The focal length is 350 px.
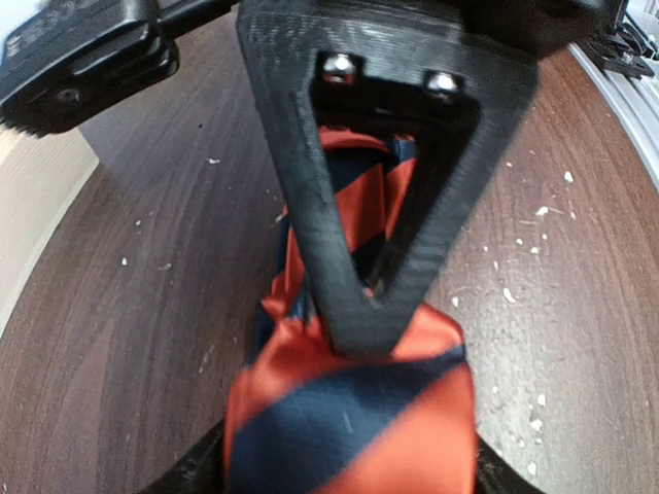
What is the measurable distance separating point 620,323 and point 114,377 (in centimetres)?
20.2

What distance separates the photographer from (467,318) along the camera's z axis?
0.377 ft

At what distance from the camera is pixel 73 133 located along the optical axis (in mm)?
152

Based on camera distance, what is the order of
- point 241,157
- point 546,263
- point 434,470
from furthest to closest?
1. point 241,157
2. point 546,263
3. point 434,470

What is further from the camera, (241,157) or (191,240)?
(241,157)

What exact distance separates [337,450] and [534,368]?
0.08 metres

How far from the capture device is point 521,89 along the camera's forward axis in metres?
0.06

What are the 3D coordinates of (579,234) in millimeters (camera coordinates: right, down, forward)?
(107, -10, 128)

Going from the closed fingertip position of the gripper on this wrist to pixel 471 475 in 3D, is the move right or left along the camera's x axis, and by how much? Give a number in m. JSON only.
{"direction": "right", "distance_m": 0.028}

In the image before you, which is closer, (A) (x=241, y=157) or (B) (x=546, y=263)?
(B) (x=546, y=263)

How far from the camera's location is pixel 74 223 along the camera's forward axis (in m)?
0.15

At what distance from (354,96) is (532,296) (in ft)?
0.32

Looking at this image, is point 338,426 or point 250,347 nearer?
point 338,426

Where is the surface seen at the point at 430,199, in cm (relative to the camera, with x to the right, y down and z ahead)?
(2.0, -1.3, 7.4)

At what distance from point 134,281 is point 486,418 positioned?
0.482 feet

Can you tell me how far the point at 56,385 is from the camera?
109 millimetres

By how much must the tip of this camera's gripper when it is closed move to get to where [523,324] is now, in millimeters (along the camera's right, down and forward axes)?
(66, -29, 18)

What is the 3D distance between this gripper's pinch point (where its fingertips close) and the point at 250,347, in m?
0.04

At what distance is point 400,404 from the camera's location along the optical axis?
0.07 metres

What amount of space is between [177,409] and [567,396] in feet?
0.45

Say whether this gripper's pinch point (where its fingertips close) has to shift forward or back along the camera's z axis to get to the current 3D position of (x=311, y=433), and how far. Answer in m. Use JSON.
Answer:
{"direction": "back", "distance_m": 0.028}

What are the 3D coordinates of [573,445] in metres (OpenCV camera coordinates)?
(0.080, 0.064, 0.087)

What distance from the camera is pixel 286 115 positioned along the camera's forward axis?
0.197ft

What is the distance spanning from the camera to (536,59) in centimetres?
6.0

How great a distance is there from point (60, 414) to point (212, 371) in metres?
0.08

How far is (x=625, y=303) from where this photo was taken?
110 mm

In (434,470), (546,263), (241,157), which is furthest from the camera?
(241,157)
